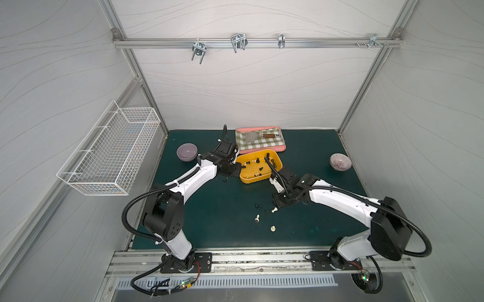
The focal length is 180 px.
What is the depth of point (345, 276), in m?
0.72
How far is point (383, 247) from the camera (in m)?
0.45
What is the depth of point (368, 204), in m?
0.47
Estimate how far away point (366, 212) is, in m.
0.46
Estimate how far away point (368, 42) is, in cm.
79.5
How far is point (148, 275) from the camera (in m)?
0.60
